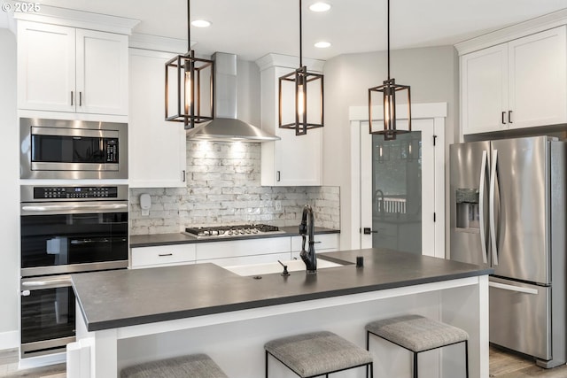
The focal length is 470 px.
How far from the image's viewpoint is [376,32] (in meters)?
4.13

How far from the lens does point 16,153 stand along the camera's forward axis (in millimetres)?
4078

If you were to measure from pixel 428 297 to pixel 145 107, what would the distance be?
2861mm

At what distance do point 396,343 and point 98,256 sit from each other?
2.45 metres

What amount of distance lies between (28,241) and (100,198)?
59cm

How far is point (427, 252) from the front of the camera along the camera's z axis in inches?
180

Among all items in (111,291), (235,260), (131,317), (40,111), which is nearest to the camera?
(131,317)

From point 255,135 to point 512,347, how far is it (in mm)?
2905

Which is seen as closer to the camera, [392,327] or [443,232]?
[392,327]

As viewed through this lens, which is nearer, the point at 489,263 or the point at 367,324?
the point at 367,324

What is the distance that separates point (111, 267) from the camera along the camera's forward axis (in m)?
3.79

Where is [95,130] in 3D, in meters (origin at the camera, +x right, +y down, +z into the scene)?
(-1.49, -0.46, 3.70)

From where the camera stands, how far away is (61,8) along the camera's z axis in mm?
3502

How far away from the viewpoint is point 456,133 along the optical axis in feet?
14.7

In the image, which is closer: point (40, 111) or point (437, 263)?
point (437, 263)

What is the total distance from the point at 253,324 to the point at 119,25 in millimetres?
2718

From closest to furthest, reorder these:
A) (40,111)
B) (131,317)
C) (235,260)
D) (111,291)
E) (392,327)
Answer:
(131,317), (111,291), (392,327), (40,111), (235,260)

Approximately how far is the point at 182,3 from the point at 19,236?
2121 millimetres

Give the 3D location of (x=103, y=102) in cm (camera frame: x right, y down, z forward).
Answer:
(-144, -70, 374)

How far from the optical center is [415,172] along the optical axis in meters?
4.61

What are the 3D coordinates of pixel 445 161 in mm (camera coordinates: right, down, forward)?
(1556, -264, 4500)

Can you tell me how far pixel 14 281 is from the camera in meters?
4.09

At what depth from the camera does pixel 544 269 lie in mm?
3592
